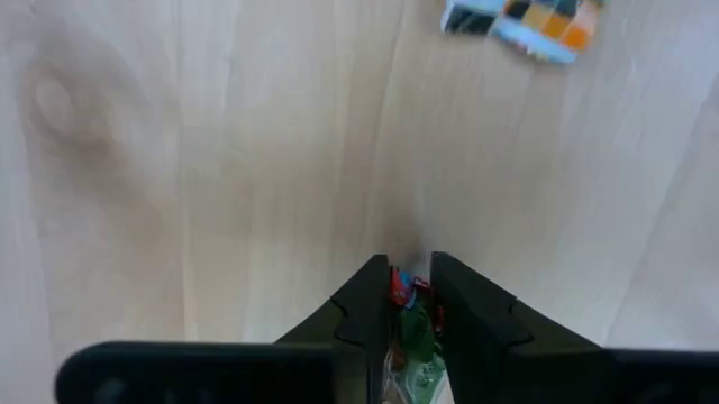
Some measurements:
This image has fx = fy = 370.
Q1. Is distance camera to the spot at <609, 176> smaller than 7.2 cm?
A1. No.

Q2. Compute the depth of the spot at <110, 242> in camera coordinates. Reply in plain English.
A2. The spot at <110, 242> appears at a camera distance of 11.5 cm.

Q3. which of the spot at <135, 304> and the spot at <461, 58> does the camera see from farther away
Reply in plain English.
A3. Of the spot at <135, 304> and the spot at <461, 58>, the one sitting further away is the spot at <135, 304>.

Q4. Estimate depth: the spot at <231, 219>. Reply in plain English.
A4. Seen from the camera, the spot at <231, 219> lies at a depth of 11.3 cm.

